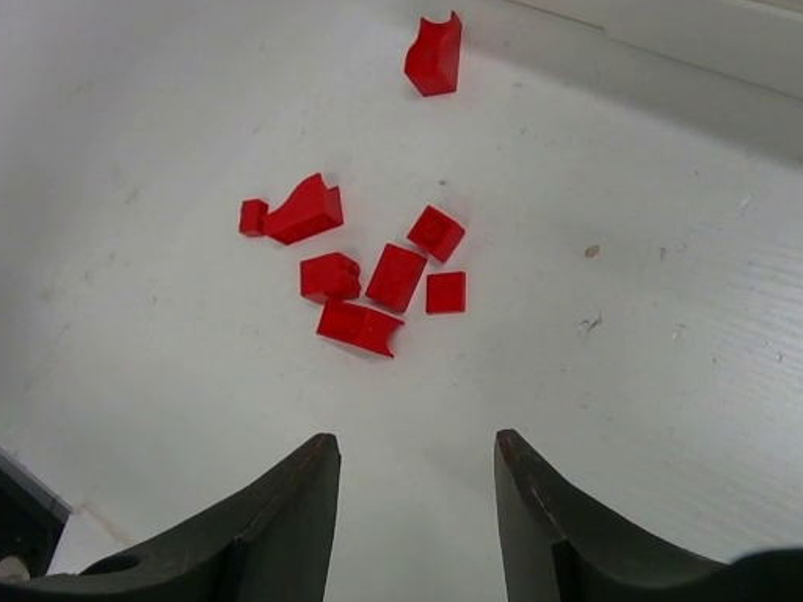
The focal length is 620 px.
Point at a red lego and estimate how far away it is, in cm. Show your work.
Position in the image: (432, 55)
Edge pixels: (429, 95), (435, 23)
Size in the image = √((435 − 429)² + (95 − 23)²) = 72 px
Actual size ≈ 2.9 cm
Distance = focal length × actual size ÷ size in the image = 620 × 2.9 ÷ 72 = 25.0 cm
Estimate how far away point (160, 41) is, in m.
0.342
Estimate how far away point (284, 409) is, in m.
0.271
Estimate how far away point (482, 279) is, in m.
0.242
